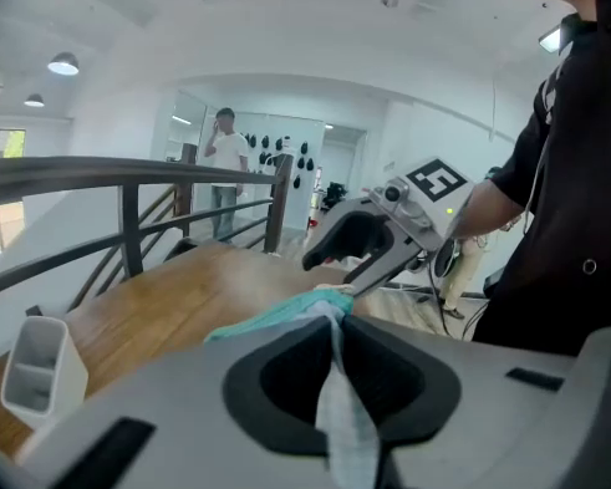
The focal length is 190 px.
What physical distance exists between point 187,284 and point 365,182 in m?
3.258

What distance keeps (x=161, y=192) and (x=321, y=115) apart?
10.058ft

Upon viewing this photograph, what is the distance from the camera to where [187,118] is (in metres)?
3.025

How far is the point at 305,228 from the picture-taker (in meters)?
4.084

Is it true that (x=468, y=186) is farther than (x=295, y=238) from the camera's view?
No

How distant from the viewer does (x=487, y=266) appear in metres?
1.599

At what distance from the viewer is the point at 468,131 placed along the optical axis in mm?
1336

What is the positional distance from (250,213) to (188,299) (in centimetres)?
386.5

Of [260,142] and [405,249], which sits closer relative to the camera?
[405,249]

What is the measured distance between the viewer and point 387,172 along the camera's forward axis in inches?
83.63

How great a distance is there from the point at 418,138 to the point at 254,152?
3.353 m

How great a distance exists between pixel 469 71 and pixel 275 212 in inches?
109.09

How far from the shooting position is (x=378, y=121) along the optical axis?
9.484 feet

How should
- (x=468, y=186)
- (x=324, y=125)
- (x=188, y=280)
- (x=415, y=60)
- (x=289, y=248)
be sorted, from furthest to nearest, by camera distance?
(x=324, y=125), (x=289, y=248), (x=415, y=60), (x=188, y=280), (x=468, y=186)

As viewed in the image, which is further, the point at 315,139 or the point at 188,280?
the point at 315,139

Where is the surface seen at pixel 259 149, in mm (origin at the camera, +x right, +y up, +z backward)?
(-1045, 2021, -3747)

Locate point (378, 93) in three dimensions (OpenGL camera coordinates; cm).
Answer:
(75.2, 163.1, -153.7)

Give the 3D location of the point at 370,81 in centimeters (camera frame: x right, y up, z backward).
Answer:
(61.0, 165.9, -140.8)

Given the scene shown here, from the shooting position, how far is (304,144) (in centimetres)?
356.5

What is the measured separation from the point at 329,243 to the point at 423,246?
99 millimetres

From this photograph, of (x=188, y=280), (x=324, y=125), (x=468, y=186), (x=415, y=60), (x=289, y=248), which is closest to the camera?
(x=468, y=186)

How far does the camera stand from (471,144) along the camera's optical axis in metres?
1.369

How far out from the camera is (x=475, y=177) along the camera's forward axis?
1446mm
